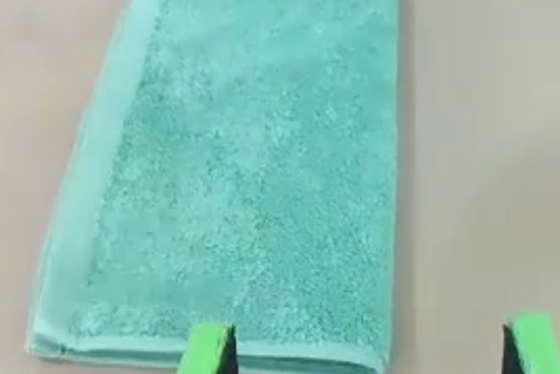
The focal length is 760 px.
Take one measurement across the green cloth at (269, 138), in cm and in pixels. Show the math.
Real size ≈ 17.6 cm
Opposite edges: (80, 134), (396, 141)
Size in the image = sqrt((396 - 80)^2 + (141 - 134)^2) = 316 px
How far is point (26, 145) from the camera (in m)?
0.40
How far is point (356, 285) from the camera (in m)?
0.36
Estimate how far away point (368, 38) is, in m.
0.45
